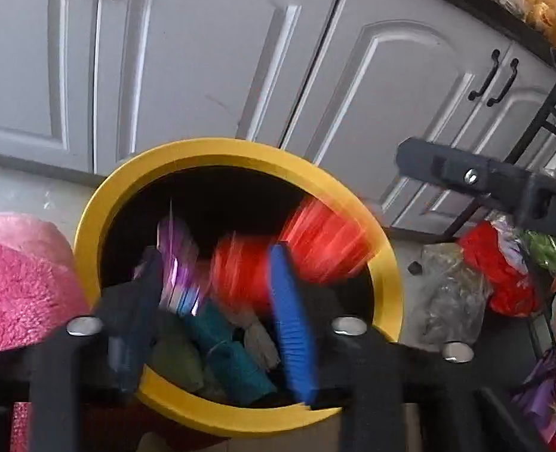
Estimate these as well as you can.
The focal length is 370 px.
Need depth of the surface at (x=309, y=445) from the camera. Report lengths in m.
Roughly 0.609 m from the viewpoint.
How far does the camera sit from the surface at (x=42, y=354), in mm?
It's 66 mm away.
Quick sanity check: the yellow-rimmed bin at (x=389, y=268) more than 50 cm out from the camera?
no
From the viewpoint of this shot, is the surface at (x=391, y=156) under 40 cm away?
no
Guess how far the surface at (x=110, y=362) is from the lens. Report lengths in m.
It's 0.073 m away.
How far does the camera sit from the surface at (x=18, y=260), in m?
0.161 m.
